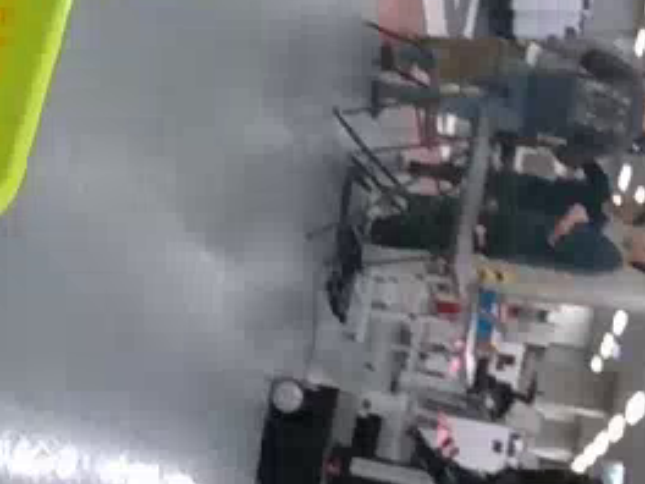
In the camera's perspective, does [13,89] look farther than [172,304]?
No

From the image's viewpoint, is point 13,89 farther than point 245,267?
No

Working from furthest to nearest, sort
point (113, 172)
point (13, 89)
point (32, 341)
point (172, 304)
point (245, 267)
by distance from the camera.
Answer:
point (245, 267) > point (172, 304) > point (113, 172) > point (32, 341) > point (13, 89)

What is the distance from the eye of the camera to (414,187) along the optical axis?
6.068 m

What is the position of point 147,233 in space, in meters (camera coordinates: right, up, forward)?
(-0.524, 0.024, 2.873)

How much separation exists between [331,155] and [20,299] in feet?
9.813

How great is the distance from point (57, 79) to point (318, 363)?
10.756ft

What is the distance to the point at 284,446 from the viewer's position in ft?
14.295

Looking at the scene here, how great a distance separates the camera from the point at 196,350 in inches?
134.00

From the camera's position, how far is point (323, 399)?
4.462 metres

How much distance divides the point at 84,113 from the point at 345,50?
283.4 cm

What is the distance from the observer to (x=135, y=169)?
273.1cm

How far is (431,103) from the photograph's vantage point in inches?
218.92

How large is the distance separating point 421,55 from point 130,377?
3413 millimetres

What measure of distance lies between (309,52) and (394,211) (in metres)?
1.707

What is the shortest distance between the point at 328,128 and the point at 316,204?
383 millimetres

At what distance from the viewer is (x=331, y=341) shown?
18.379 feet

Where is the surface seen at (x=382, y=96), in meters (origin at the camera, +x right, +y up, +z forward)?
(0.324, 0.807, 5.587)

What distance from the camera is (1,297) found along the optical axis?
209.5 cm

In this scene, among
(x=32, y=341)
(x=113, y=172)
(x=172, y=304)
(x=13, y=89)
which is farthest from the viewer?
(x=172, y=304)

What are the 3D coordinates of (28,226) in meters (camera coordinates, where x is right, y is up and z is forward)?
(-0.680, 0.037, 2.190)

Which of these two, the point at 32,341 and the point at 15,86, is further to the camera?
the point at 32,341

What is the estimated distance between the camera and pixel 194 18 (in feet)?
10.018
